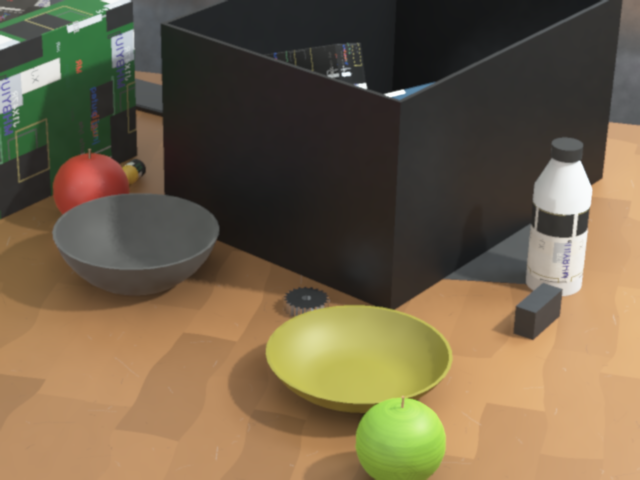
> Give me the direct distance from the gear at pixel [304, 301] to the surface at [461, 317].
~0.15 metres
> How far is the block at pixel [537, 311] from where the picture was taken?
~1.57 metres
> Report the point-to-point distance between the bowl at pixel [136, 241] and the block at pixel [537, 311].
~0.42 metres
